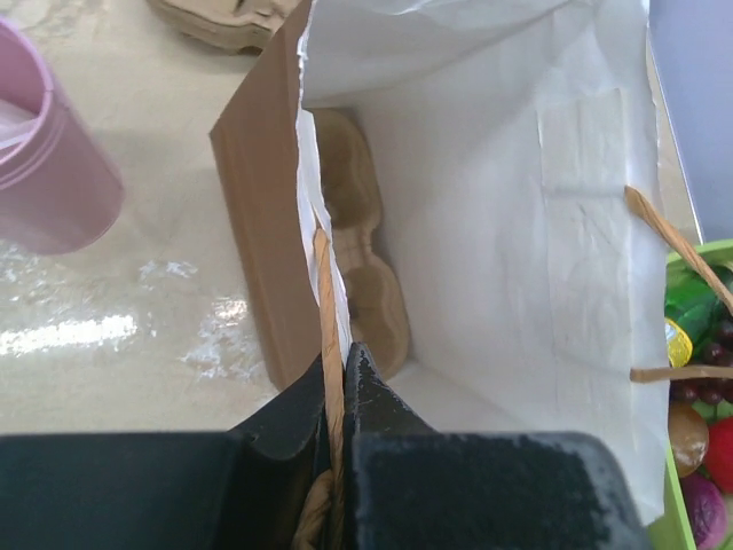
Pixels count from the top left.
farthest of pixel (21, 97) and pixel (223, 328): pixel (223, 328)
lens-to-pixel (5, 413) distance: 33.2 cm
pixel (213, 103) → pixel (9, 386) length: 28.8 cm
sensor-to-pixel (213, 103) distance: 41.5 cm
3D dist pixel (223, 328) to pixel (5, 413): 16.7 cm
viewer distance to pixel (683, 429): 42.8 cm
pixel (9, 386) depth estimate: 33.6 cm
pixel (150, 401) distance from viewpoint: 36.1 cm
